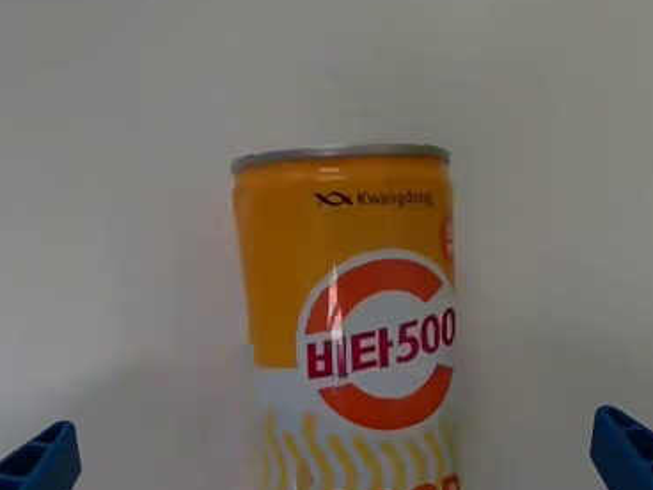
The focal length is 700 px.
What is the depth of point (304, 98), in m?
0.191
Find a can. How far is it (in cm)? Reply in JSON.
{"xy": [352, 311], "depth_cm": 13.9}
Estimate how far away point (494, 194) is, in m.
0.206
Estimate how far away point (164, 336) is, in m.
0.180
